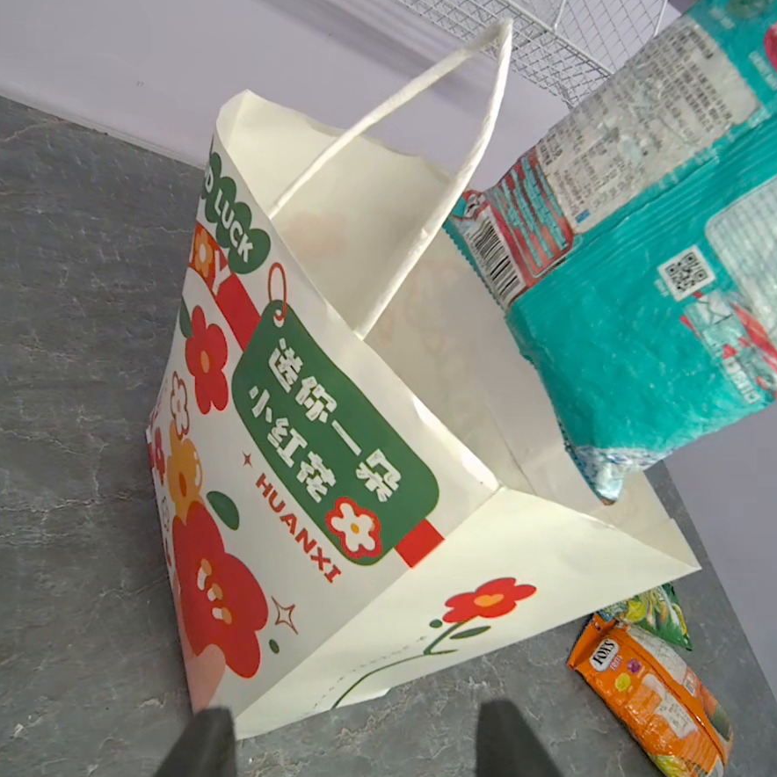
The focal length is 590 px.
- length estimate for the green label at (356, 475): 9.2 centimeters
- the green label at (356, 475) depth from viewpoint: 21.9 centimeters
